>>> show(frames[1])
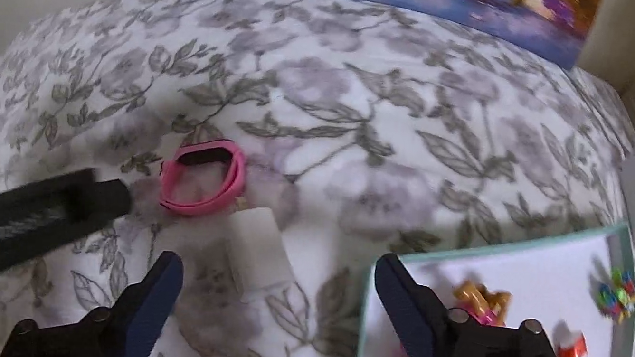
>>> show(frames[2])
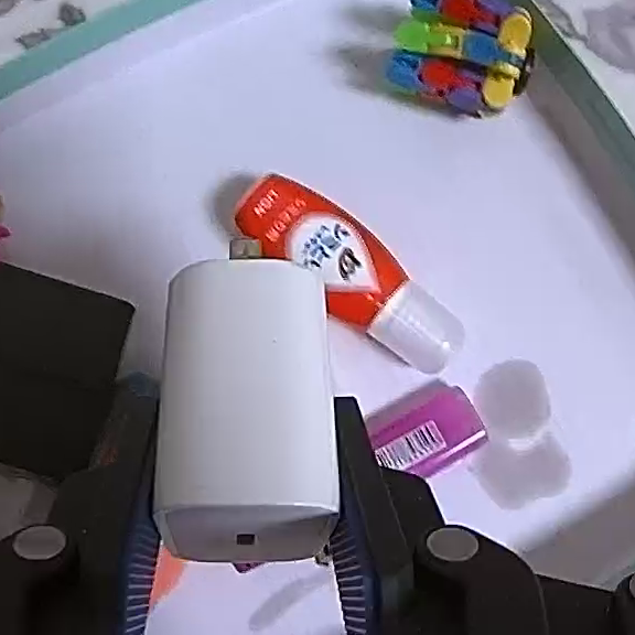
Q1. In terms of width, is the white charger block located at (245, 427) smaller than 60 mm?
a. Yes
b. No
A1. a. Yes

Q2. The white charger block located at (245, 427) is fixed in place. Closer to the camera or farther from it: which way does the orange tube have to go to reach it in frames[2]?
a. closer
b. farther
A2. a. closer

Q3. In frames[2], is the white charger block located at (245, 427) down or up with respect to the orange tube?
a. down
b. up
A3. a. down

